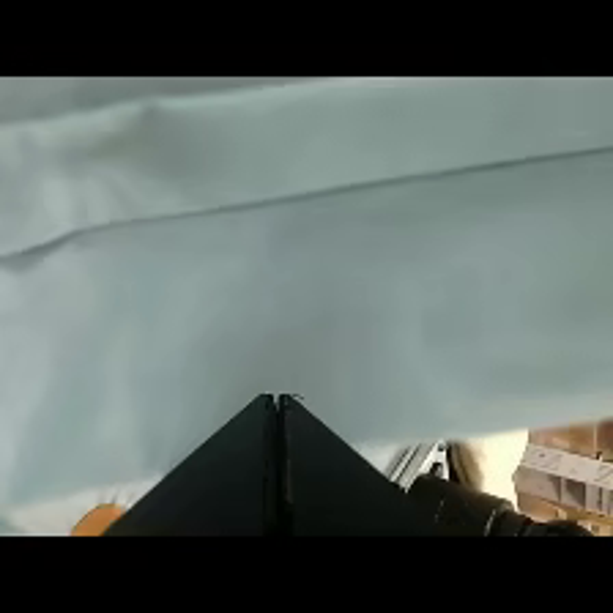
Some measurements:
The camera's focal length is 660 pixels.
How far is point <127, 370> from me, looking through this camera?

28.9 centimeters.

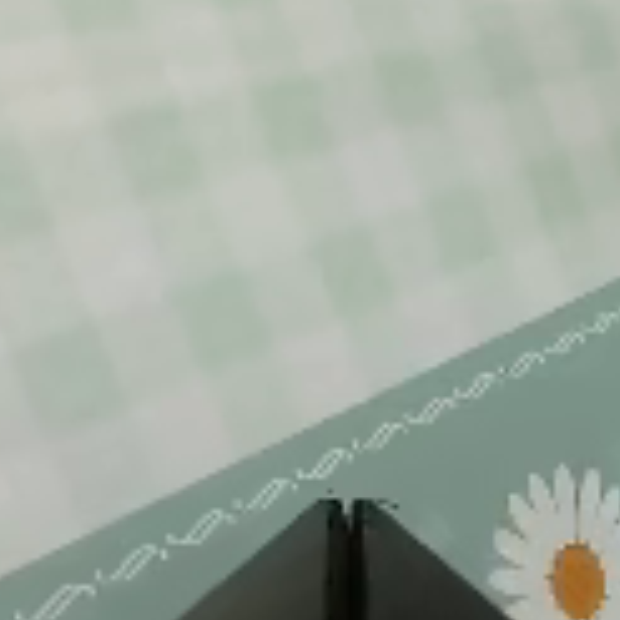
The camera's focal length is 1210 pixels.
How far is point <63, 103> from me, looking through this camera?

50.5 centimeters.

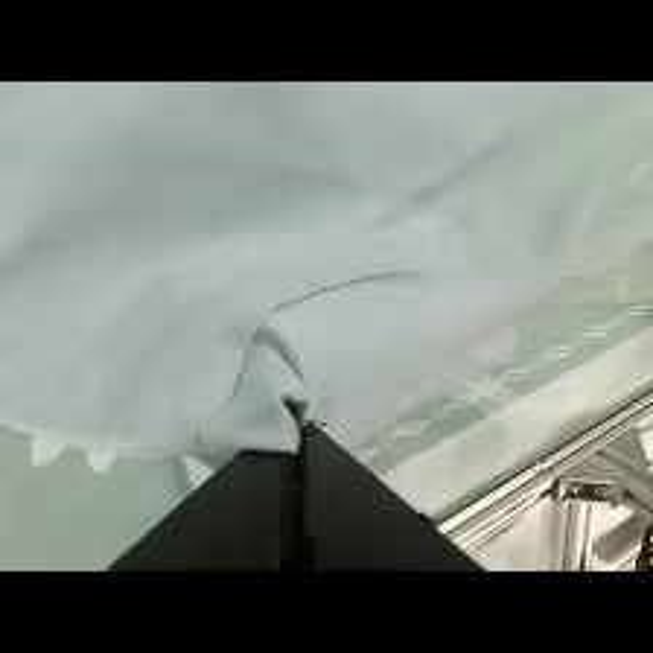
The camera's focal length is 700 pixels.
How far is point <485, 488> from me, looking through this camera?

40.1 centimeters.

